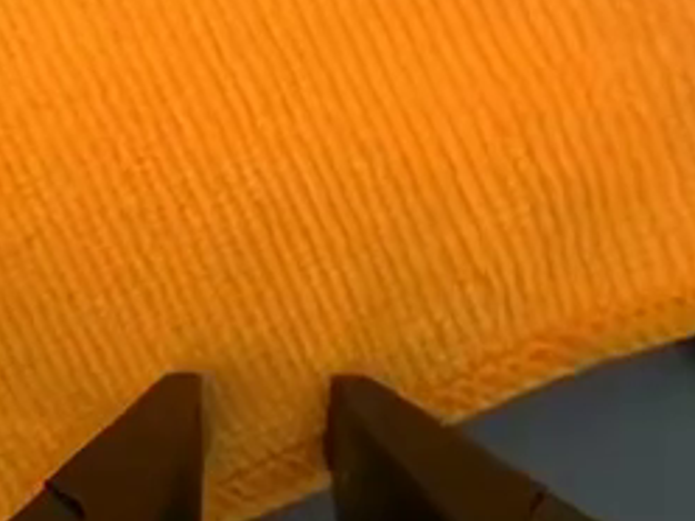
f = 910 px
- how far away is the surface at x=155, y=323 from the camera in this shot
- 0.108 m.
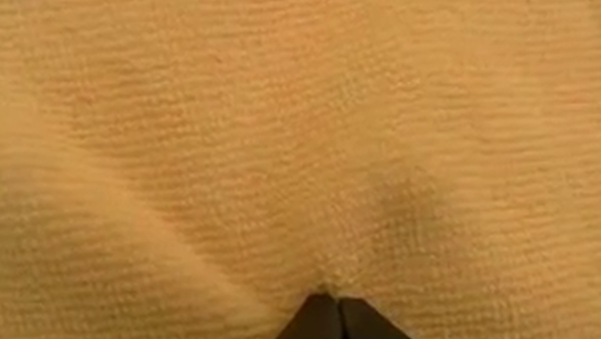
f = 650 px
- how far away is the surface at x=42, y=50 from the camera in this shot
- 0.113 m.
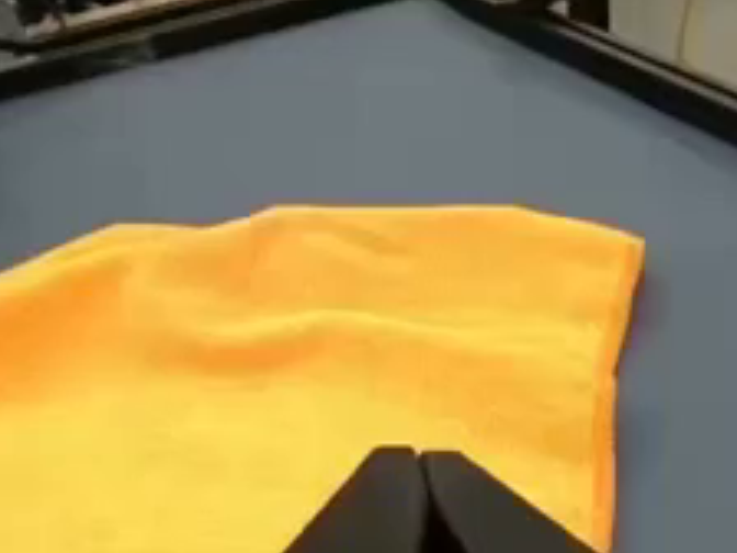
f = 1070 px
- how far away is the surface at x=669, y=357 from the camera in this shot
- 0.393 m.
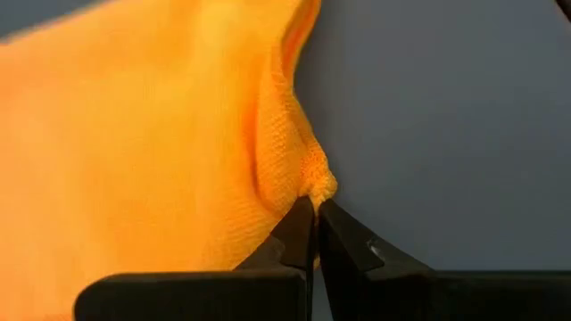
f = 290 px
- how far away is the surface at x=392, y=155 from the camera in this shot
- 0.121 m.
